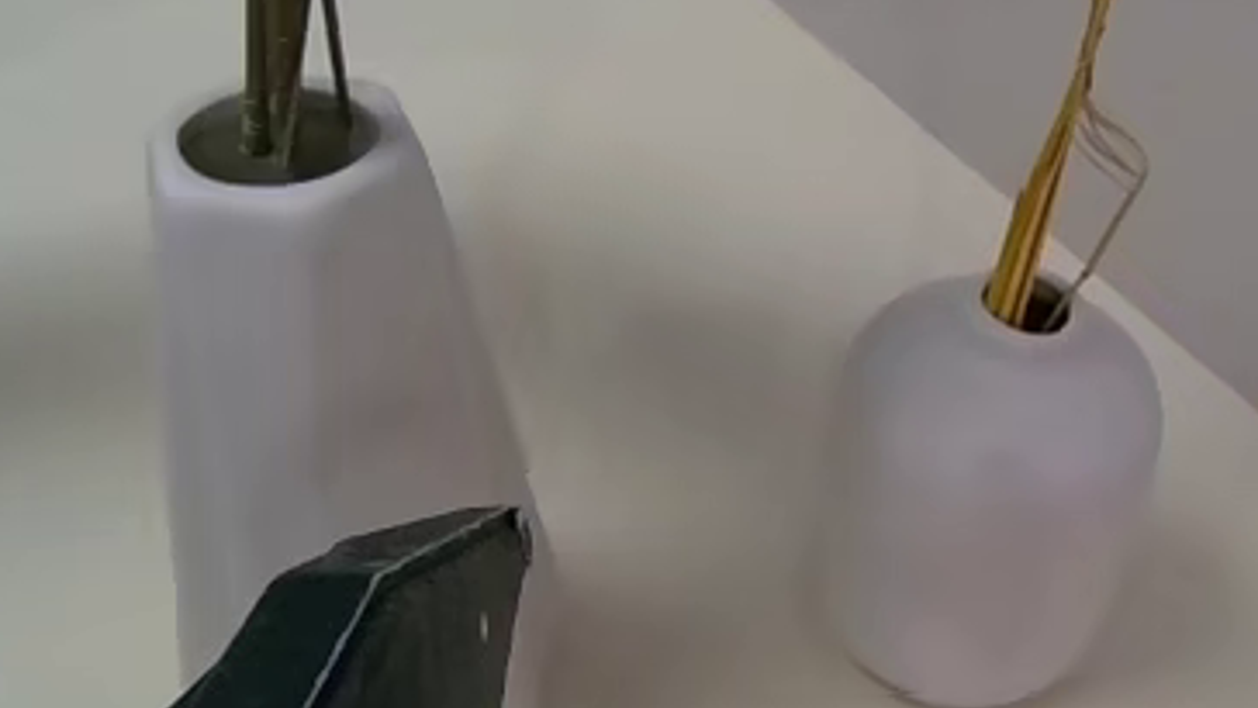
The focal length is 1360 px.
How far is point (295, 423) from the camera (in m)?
0.219
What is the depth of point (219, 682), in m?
0.069
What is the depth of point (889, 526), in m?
0.280
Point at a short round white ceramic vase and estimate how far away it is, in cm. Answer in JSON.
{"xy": [997, 450], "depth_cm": 27.1}
